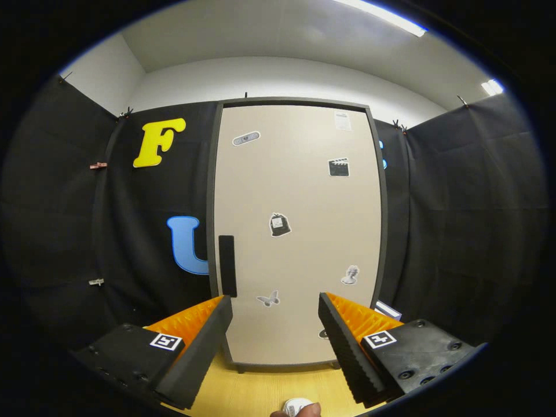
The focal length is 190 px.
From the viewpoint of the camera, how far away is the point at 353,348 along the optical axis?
6.4 cm

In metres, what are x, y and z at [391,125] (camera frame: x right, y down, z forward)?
(0.717, -0.610, 0.931)

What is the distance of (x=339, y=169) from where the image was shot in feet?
1.225

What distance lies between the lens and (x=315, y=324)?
1.147 ft

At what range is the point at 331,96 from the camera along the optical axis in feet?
3.160

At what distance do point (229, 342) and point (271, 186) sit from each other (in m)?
0.441

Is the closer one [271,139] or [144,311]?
[271,139]

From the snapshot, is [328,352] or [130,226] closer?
[328,352]

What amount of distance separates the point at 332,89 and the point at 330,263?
4.025 ft

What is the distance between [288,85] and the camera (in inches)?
37.49

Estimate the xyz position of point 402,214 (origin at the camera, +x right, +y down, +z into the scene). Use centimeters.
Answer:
(67.4, 3.0, 87.3)

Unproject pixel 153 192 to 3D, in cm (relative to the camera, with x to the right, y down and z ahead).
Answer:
(-57.0, -9.0, 73.3)

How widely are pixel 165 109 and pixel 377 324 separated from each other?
123.6 cm

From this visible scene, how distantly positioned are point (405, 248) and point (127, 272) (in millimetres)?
1441

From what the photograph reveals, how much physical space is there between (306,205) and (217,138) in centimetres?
25.8

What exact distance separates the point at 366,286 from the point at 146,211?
0.893 m

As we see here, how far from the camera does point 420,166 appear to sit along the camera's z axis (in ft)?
2.748

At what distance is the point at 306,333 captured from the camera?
348 mm

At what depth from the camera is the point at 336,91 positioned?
0.978 meters

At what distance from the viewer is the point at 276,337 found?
0.346m

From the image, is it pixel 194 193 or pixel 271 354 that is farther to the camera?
pixel 194 193
